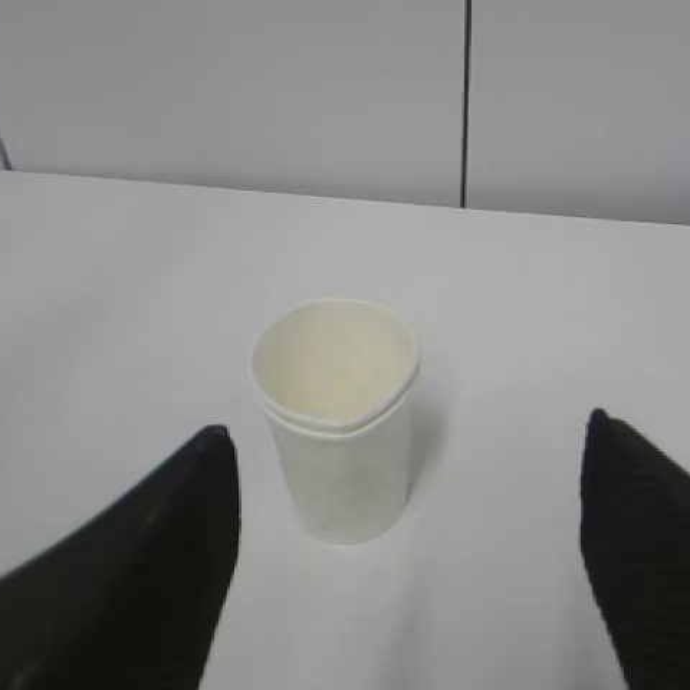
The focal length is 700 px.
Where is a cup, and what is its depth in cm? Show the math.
Position in the image: (335, 365)
Opposite edges: (334, 299), (334, 542)
Size in pixels = 542 - 299 = 243 px
Actual size ~ 10.6 cm
Distance = focal length * actual size / size in pixels = 700 * 10.6 / 243 = 30.5 cm
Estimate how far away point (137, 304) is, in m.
0.462
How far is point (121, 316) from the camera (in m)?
0.450
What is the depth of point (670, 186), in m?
0.546
